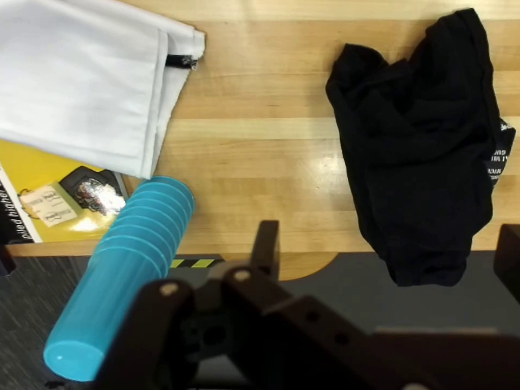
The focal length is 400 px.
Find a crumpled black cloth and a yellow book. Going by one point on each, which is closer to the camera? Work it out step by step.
Crumpled black cloth: pixel (420, 163), depth ≈ 35.7 cm
Yellow book: pixel (63, 195), depth ≈ 48.7 cm
Comparison: 35.7 < 48.7
Answer: crumpled black cloth
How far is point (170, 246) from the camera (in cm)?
41.8
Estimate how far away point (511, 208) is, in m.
0.53
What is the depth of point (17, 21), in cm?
35.0
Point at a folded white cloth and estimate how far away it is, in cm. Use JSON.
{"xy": [72, 76], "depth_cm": 39.8}
